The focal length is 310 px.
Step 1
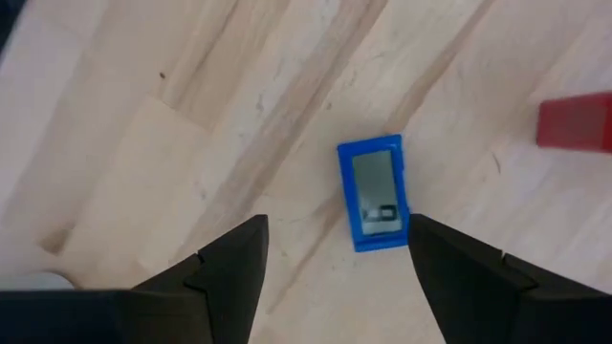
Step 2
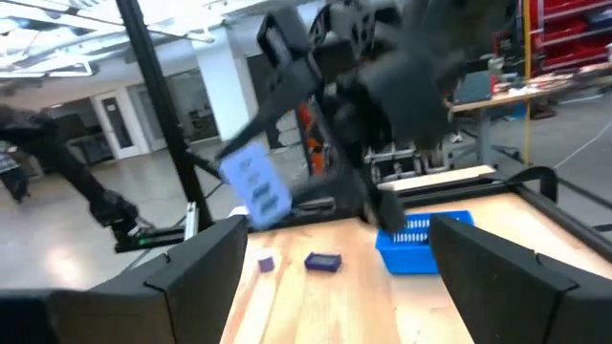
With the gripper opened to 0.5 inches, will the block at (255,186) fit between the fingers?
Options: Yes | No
No
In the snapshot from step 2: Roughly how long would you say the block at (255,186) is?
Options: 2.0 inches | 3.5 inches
2.0 inches
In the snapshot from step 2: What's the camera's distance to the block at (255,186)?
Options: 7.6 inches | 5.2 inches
7.6 inches
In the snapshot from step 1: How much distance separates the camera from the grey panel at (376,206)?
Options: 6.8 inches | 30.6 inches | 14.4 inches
6.8 inches
